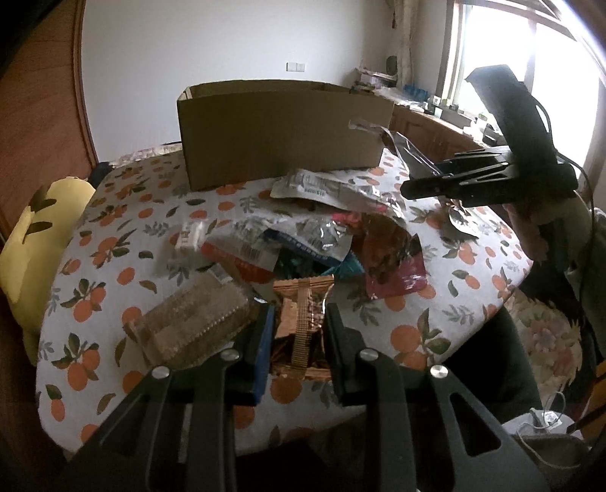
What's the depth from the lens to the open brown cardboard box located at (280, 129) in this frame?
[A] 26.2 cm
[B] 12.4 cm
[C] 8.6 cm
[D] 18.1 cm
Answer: [A]
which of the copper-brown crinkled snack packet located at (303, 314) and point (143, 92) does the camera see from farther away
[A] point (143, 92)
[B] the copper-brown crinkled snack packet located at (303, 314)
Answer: [A]
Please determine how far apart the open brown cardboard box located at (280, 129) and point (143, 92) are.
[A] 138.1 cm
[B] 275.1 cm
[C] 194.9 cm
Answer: [C]
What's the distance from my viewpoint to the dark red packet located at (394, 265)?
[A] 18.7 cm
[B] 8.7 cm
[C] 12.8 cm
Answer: [A]
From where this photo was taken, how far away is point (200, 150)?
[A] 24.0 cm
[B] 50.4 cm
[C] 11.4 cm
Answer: [A]
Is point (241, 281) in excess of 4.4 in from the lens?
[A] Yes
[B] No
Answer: [A]
